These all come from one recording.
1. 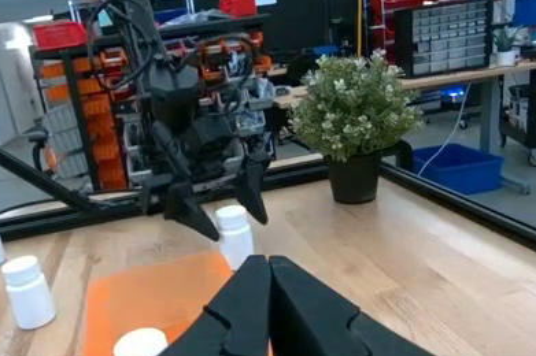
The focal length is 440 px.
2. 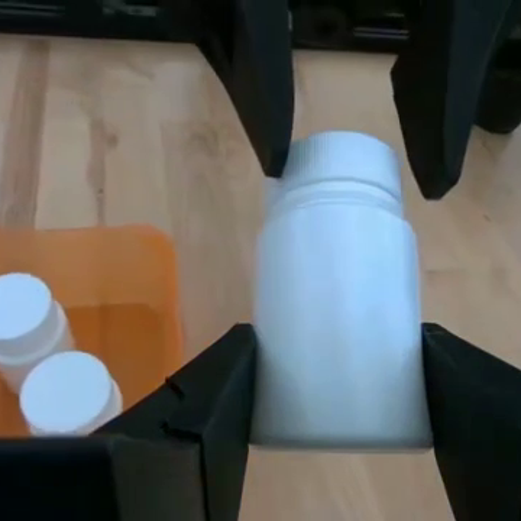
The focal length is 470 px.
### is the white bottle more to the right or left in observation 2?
right

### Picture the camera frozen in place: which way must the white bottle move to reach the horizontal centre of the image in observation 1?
right

